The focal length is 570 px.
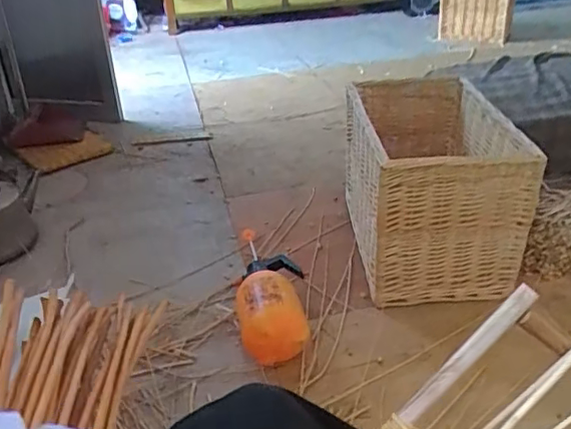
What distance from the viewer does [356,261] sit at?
1468 millimetres

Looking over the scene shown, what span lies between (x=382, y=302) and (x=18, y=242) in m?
0.94

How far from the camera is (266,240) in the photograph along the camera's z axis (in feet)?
5.35

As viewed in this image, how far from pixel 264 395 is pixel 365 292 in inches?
35.11

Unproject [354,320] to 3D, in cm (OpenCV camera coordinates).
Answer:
(15.4, 23.7, 126.8)

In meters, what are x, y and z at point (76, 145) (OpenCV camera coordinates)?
(-0.811, -0.266, 2.196)

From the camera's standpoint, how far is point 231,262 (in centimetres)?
150.4

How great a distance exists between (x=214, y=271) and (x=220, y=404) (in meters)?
1.03

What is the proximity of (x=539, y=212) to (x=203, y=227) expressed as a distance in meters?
1.01

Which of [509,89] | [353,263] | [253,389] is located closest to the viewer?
[253,389]

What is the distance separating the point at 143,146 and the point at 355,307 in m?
1.17

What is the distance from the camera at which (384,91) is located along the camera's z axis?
175.5cm

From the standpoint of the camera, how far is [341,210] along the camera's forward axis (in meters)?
1.86

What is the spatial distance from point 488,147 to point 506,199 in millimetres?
265

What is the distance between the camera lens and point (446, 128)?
1.75 m

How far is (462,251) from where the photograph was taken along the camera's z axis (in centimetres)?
127.0

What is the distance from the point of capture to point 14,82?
2011mm

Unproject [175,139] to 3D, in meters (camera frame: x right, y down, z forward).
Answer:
(-0.420, -0.286, 2.168)

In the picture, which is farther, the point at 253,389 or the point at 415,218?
the point at 415,218

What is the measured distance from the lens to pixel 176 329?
4.073 feet

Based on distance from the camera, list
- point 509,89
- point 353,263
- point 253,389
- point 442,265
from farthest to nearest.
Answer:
1. point 509,89
2. point 353,263
3. point 442,265
4. point 253,389

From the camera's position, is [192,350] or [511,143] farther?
[511,143]
